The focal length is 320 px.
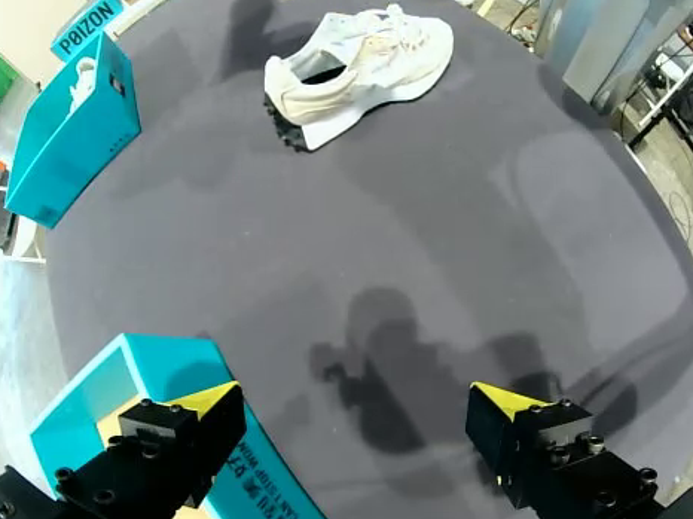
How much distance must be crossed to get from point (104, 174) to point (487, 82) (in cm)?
66.6

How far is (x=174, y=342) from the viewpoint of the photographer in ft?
0.853

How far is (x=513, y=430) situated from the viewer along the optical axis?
0.069 metres

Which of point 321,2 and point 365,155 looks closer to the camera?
point 365,155

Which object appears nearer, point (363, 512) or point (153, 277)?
point (363, 512)

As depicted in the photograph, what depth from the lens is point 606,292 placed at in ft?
0.927

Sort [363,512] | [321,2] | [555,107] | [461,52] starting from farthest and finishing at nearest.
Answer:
[321,2]
[461,52]
[555,107]
[363,512]

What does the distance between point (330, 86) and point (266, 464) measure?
39.7cm

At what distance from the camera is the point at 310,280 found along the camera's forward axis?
337 mm

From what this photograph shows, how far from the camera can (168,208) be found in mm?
393

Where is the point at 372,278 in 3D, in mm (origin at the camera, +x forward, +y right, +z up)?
(328, 27, -20)

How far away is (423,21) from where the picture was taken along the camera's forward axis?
0.335 m

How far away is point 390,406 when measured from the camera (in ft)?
0.960

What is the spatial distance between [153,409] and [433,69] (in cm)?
44.5

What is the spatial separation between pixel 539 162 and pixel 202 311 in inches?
17.97

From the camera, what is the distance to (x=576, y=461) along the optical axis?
0.155 feet

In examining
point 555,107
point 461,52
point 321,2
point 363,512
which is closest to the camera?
point 363,512

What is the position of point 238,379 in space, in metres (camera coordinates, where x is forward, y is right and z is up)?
(0.320, -0.122, -0.134)

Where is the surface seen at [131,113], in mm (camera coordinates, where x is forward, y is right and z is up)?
(435, -398, 271)

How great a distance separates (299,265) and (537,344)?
10.87 inches

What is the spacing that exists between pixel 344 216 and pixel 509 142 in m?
0.235

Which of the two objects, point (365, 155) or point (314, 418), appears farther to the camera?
point (365, 155)

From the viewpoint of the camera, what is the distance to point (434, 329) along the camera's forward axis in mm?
306
